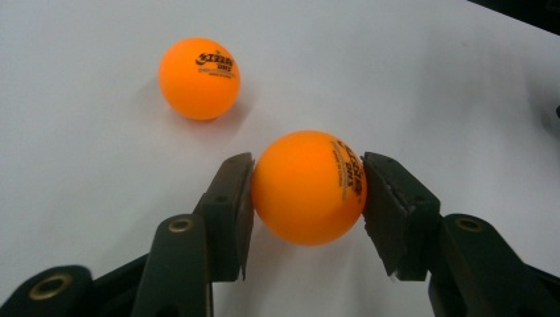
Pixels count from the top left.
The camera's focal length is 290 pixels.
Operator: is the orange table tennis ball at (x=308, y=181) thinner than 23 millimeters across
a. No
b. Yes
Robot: a
